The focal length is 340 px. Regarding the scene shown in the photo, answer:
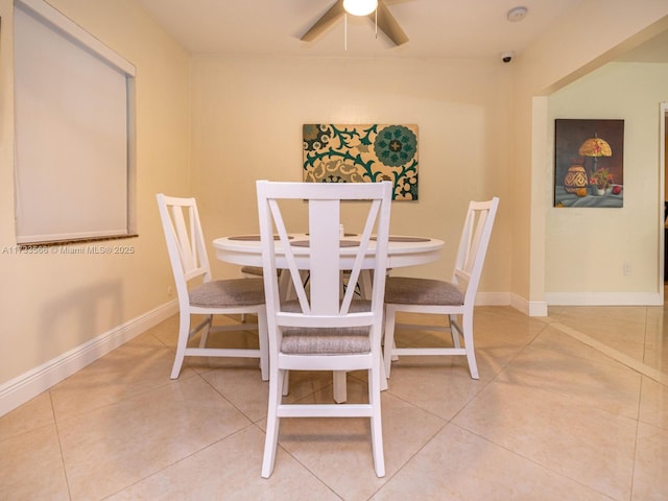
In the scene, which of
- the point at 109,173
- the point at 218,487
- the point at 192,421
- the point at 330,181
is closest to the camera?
the point at 218,487

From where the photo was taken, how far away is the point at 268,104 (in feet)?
10.6

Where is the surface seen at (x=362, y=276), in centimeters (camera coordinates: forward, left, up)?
(198, -17, -15)

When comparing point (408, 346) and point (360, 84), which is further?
point (360, 84)

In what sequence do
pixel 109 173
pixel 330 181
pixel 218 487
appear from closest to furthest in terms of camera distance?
1. pixel 218 487
2. pixel 109 173
3. pixel 330 181

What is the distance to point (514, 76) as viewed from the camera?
319 cm

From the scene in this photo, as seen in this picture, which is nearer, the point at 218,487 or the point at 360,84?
the point at 218,487

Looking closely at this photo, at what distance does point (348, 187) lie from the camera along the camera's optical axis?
100 centimetres

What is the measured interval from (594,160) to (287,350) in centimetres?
355

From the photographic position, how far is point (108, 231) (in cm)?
223

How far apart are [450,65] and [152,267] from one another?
324 cm

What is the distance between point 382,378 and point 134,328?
1.81 meters

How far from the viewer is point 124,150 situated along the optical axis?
2.36 metres

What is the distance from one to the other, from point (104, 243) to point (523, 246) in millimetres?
3310

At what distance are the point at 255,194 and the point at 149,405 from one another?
2.16m

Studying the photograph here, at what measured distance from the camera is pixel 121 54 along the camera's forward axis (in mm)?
2236

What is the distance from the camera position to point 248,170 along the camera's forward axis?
3262mm

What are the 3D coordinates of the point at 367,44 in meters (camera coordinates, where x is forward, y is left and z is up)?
(2.98, -0.30, 1.83)

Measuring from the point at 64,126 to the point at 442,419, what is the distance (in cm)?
240

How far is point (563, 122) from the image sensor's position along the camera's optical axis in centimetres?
320

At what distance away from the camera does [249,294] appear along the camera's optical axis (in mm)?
1752

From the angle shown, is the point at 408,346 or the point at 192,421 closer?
the point at 192,421

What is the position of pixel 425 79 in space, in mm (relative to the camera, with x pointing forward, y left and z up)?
(3234, -879, 1643)
